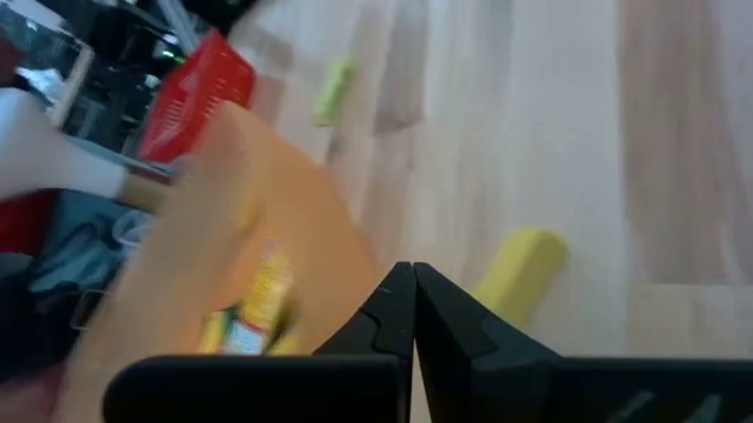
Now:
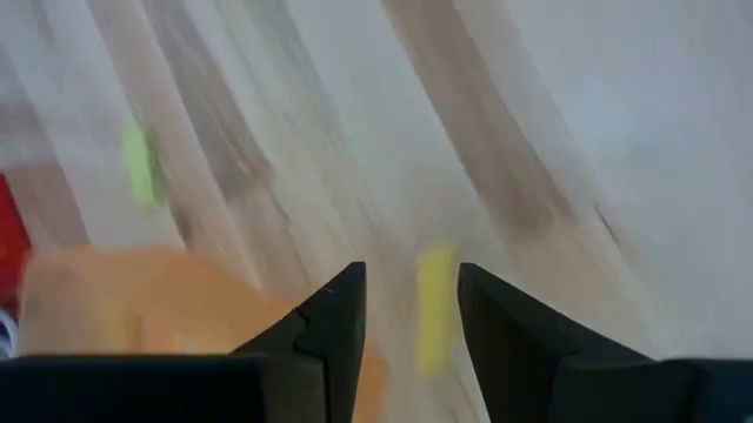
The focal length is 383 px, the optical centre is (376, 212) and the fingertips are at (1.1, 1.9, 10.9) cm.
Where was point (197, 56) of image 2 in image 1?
[416, 14]
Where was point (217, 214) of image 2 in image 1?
[360, 144]
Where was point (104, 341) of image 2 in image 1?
[236, 212]
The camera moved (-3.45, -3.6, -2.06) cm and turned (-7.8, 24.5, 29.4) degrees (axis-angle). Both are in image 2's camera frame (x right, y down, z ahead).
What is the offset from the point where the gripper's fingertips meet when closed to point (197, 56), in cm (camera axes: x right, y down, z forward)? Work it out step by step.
Match in image 1: (416, 14)
Lens distortion: small
With the camera's turn undone = (416, 14) rotated by (7.8, -24.5, -29.4) degrees = (107, -30)
Shift in x = 107 - 197 = -90 px
Pixels from centre = 107 - 376 = -269 px
Depth = (focal length * move right - pixels from centre * move ahead) / shift = (383 * (-3.45) - (-269) * (-2.06)) / (-90) = (-1321.35 - 554.14) / (-90) = -1875.49 / (-90) = 20.8 cm
Right of the camera ≈ -9.9 cm
Down from the camera ≈ -8.6 cm
Offset = (right, down, depth) - fingertips = (-9.9, -8.6, 20.8) - (1.1, 1.9, 10.9) = (-11.0, -10.5, 9.9) cm
If I closed now, would that point be between the fingertips? no
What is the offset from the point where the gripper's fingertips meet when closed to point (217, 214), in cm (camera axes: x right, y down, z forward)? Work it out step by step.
Match in image 1: (360, 144)
Lens distortion: small
With the camera's turn undone = (360, 144) rotated by (7.8, -24.5, -29.4) degrees = (131, 143)
Shift in x = 131 - 217 = -86 px
Pixels from centre = 131 - 376 = -245 px
Depth = (focal length * move right - pixels from centre * move ahead) / shift = (383 * (-3.45) - (-245) * (-2.06)) / (-86) = (-1321.35 - 504.7) / (-86) = -1826.05 / (-86) = 21.2 cm
Right of the camera = (x - centre x) * depth / focal length = (217 - 376) * 21.2 / 383 = -8.8 cm
Down from the camera = (y - centre y) * depth / focal length = (214 - 212) * 21.2 / 383 = 0.1 cm
Offset = (right, down, depth) - fingertips = (-8.8, 0.1, 21.2) - (1.1, 1.9, 10.9) = (-9.9, -1.8, 10.3) cm
If I closed now, would that point be between the fingertips? no
